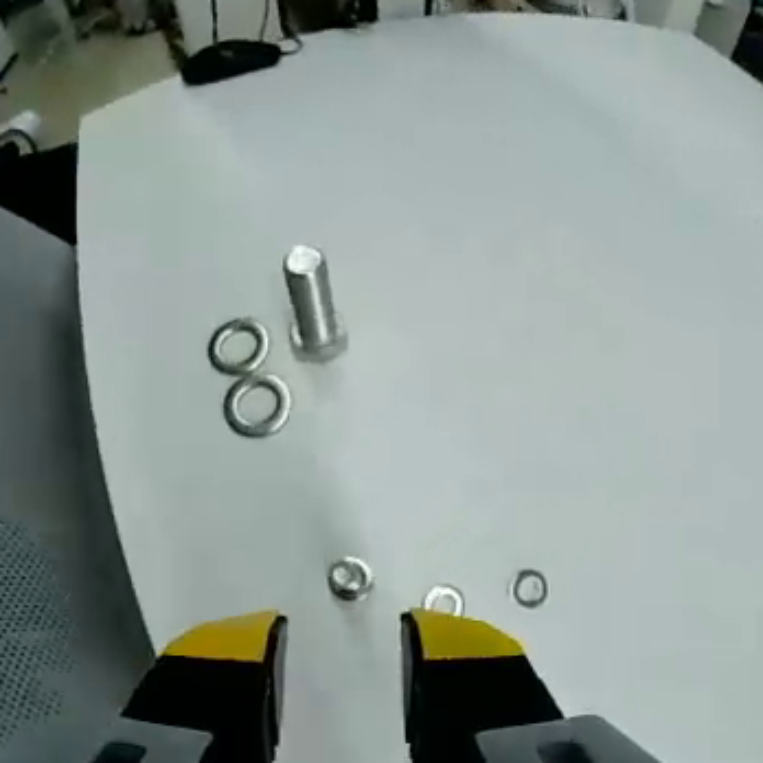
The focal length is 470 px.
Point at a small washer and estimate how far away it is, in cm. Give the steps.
Location: (257, 430)
Opposite edges: (224, 406), (290, 406)
Span in the image = 290 − 224 = 66 px
Physical span ≈ 3.6 cm
Distance from the camera = focal length × physical span / span in the image = 470 × 3.6 / 66 = 25.6 cm
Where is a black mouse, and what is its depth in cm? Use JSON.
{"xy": [224, 60], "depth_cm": 39.5}
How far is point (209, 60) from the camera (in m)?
0.39
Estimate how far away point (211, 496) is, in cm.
22.7
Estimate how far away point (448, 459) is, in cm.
22.3
